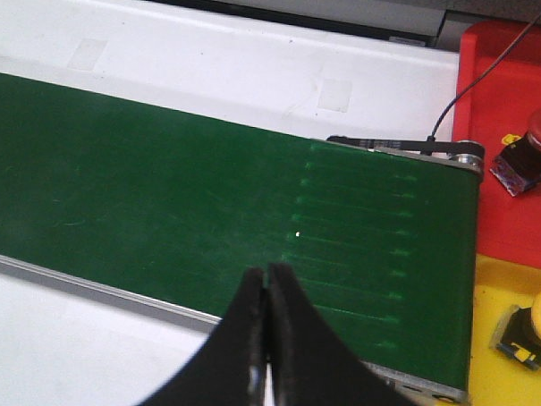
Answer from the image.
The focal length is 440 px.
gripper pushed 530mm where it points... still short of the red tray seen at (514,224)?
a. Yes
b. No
b.
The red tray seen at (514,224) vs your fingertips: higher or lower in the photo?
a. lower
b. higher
b.
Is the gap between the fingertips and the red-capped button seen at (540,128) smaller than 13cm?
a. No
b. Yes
a.
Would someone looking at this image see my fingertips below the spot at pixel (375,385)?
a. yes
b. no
b.
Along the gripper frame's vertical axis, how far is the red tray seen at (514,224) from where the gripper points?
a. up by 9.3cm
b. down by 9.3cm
b.
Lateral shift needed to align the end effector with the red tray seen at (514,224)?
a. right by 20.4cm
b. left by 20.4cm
a.
